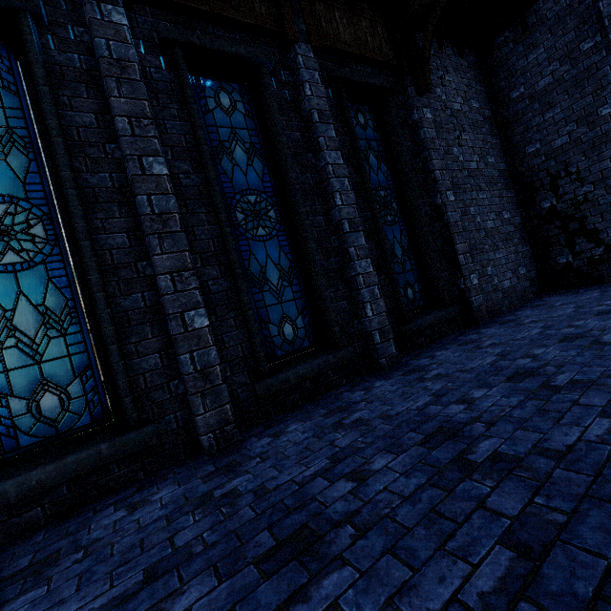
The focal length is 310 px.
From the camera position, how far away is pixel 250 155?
5016 mm

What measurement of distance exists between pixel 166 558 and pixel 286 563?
91 centimetres

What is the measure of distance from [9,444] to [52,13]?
4.94m

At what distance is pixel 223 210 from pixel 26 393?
3.07 m

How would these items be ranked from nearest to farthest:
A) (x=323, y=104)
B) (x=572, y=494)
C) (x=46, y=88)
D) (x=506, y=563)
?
(x=506, y=563)
(x=572, y=494)
(x=46, y=88)
(x=323, y=104)

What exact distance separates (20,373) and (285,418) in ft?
9.83

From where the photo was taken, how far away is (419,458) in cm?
237

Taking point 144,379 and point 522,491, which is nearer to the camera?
point 522,491

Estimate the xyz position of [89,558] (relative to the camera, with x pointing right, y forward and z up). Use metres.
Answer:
(-1.60, 2.26, -1.87)

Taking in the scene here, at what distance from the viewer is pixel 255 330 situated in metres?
4.23

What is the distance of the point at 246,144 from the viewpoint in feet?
16.4

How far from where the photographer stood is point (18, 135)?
352 cm

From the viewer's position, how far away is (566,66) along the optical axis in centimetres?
732

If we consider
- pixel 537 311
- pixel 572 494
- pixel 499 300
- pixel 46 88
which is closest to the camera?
pixel 572 494

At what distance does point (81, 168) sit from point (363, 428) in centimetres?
434

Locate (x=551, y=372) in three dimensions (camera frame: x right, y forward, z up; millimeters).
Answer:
(2628, 3266, -719)

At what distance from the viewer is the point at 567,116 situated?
296 inches

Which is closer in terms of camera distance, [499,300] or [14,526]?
[14,526]

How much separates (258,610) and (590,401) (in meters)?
2.86

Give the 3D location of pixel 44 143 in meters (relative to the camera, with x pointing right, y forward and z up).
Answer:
(-3.08, 3.60, 1.91)

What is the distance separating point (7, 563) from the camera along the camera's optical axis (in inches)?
97.9

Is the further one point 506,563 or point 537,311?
point 537,311

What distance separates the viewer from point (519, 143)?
8.41m
